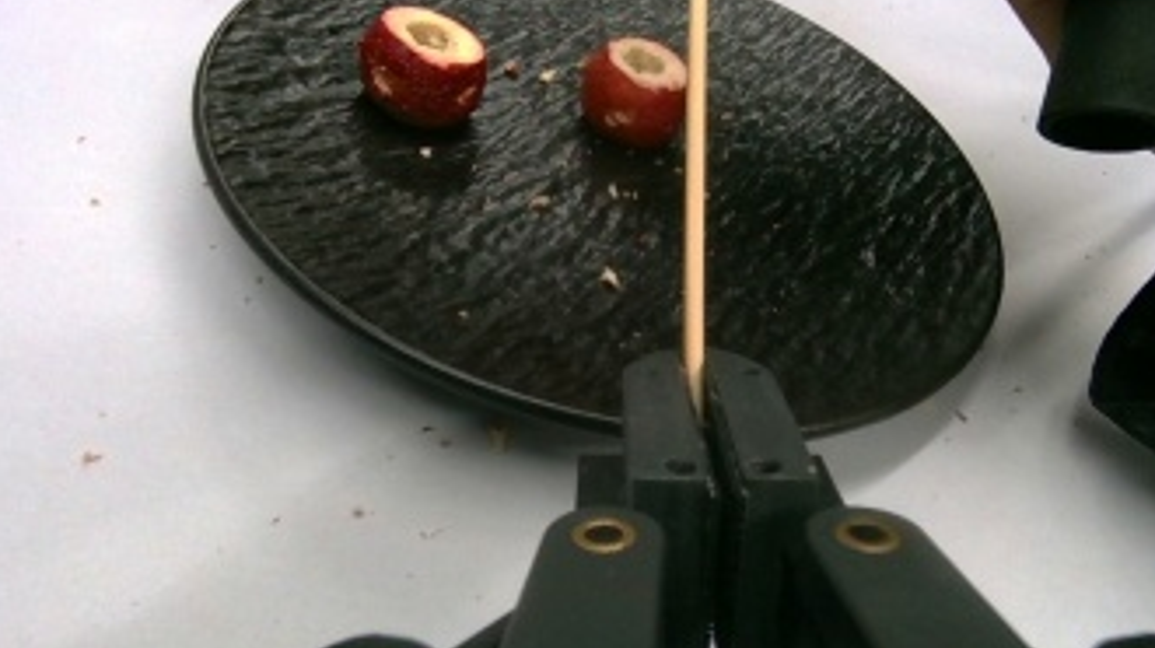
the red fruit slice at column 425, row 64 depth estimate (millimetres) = 182
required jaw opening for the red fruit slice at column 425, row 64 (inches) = 1.2
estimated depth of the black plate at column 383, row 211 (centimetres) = 16.9
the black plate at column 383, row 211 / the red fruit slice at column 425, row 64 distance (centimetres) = 4.1
